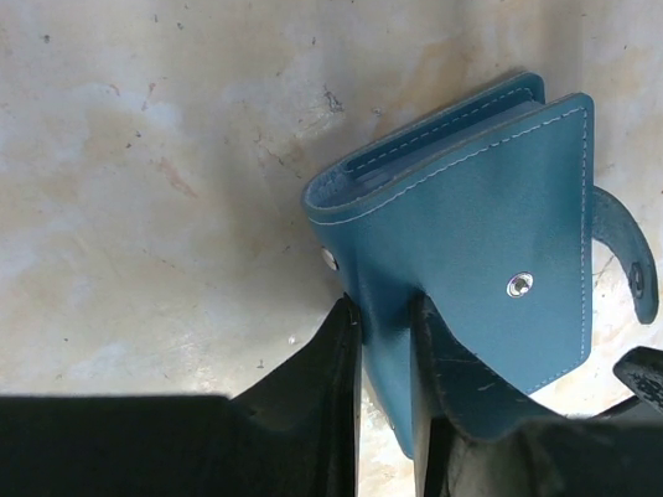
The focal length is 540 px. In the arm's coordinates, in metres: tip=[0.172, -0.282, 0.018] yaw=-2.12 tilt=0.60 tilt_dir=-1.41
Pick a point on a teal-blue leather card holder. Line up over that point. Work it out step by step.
Teal-blue leather card holder: pixel (459, 215)
Spot straight below the gripper: (385, 308)
Error right in the picture ≈ 0.016 m
Error up in the picture ≈ 0.030 m
Picture right, in the arm's axes = (cos(yaw), sin(yaw)) = (cos(-2.12), sin(-2.12)) = (-0.522, -0.853)
Picture up, in the arm's axes = (-sin(yaw), cos(yaw)) = (0.853, -0.522)
Move = error right · picture right + error up · picture up = 0.016 · (-0.522, -0.853) + 0.030 · (0.853, -0.522) = (0.017, -0.029) m
New position = tip + move = (0.172, -0.282) + (0.017, -0.029) = (0.189, -0.311) m
Distance to move = √(0.017² + (-0.029)²) = 0.034 m
Lined up to begin with (within 0.02 m)? 0.034 ≥ 0.02, so no
